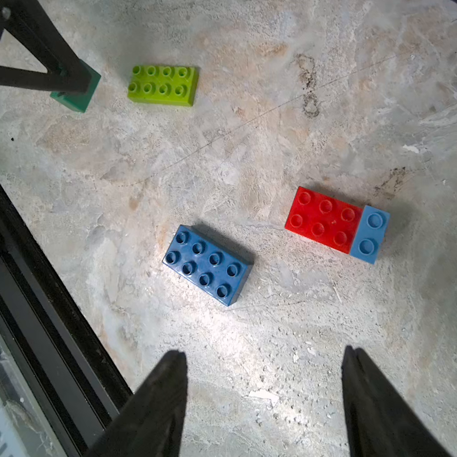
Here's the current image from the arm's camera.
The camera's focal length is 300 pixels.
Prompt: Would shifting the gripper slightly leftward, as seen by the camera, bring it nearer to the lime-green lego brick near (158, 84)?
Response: yes

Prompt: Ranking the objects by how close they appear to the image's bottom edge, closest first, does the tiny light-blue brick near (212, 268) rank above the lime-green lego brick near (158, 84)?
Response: yes

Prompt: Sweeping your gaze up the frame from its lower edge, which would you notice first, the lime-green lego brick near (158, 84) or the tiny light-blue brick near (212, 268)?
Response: the tiny light-blue brick

